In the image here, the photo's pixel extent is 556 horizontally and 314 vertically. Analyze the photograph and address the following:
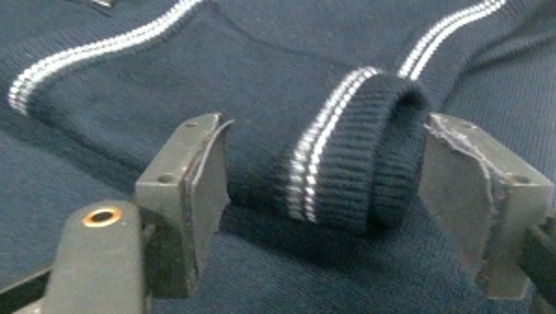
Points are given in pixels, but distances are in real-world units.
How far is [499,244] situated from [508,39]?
0.457ft

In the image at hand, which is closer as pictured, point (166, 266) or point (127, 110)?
point (166, 266)

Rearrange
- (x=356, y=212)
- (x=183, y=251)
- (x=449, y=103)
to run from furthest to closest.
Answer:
(x=449, y=103)
(x=356, y=212)
(x=183, y=251)

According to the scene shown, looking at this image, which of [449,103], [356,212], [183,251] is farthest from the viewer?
[449,103]

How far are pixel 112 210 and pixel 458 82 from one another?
0.494 feet

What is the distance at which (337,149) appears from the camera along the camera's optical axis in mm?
119

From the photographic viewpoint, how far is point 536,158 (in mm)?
143

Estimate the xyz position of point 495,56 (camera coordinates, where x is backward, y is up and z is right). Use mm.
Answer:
(-173, 44, 96)

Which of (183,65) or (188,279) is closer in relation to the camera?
(188,279)

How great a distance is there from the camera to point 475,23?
176 millimetres

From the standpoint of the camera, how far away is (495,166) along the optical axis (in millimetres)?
75

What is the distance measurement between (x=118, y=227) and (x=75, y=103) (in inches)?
4.81

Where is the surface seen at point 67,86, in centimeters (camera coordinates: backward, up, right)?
(-17.3, 3.0, -8.9)

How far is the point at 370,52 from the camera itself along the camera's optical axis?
184 mm

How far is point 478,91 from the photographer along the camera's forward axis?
0.168 meters

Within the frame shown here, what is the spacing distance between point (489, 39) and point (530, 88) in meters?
0.027

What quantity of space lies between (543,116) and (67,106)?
7.69 inches

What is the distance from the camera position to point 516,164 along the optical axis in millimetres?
75

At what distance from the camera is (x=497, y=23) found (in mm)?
176

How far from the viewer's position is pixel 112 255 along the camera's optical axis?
6.3 cm

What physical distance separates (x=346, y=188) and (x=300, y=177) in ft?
0.046

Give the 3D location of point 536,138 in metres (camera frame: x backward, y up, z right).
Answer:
(-0.150, 0.007, 0.099)
